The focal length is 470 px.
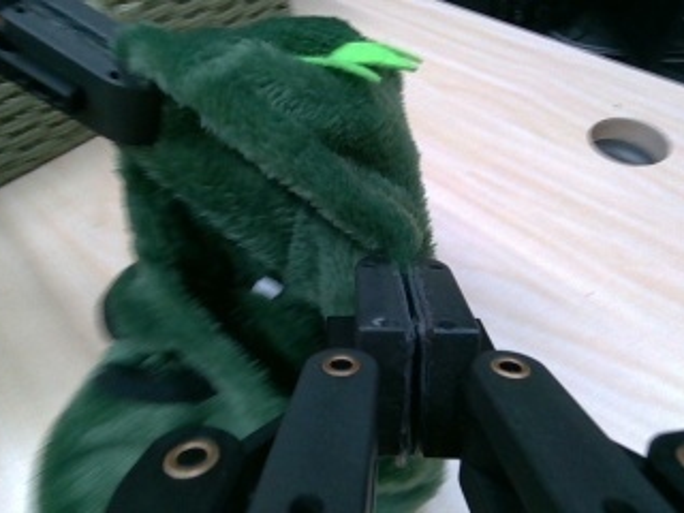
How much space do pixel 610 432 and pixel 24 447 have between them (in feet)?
0.852

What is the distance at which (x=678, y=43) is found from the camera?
4.313ft

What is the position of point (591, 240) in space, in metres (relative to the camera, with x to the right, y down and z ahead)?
(0.140, -0.009, 0.256)

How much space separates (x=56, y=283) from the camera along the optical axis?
0.884 ft

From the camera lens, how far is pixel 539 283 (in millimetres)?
242

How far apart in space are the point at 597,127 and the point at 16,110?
39.1 cm

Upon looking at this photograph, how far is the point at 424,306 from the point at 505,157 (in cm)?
25.1

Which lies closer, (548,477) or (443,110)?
(548,477)

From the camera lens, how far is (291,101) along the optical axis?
0.115 m

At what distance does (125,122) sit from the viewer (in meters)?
0.129

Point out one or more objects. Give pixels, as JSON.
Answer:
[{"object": "fabric", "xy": [274, 169]}]

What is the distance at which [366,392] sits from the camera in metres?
0.063

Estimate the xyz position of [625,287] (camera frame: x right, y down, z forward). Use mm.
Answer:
(147, 16, 236)

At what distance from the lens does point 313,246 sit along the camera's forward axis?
0.111 metres

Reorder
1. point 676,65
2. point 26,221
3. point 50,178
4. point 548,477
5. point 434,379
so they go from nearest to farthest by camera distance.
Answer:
point 548,477 → point 434,379 → point 26,221 → point 50,178 → point 676,65

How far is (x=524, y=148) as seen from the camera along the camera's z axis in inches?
12.08

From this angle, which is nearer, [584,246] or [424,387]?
[424,387]

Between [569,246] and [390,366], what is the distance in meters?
0.216
